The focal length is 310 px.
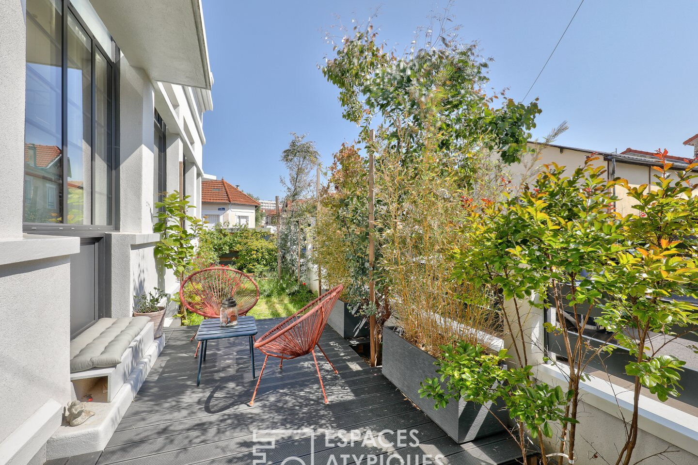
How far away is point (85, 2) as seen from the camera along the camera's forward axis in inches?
100

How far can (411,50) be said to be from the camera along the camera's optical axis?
10.1 feet

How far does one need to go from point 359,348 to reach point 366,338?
0.15 metres

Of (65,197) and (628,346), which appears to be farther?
(65,197)

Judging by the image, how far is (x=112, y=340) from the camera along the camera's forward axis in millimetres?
2270

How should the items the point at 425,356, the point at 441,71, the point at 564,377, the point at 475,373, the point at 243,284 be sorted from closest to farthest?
the point at 475,373
the point at 564,377
the point at 425,356
the point at 441,71
the point at 243,284

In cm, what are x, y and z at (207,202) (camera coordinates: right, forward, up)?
(-830, 1836, 176)

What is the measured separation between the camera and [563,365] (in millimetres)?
1974

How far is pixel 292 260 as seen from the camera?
7.32 m

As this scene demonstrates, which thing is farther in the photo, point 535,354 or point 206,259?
point 206,259

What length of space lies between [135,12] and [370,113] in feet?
6.83

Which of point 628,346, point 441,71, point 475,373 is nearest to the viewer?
point 628,346

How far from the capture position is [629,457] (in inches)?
46.5

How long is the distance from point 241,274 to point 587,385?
3442 mm

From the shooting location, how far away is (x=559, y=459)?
1479 mm

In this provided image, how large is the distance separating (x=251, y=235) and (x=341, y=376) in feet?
24.0

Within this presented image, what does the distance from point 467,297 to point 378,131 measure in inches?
73.3

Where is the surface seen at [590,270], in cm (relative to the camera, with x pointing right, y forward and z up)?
(86, 111, -13)

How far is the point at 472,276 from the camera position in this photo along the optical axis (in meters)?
1.56

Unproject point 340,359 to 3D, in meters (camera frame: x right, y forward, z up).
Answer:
(-0.09, 3.26, -1.32)

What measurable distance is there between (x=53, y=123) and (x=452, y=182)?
2892 millimetres

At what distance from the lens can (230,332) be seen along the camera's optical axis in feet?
9.29
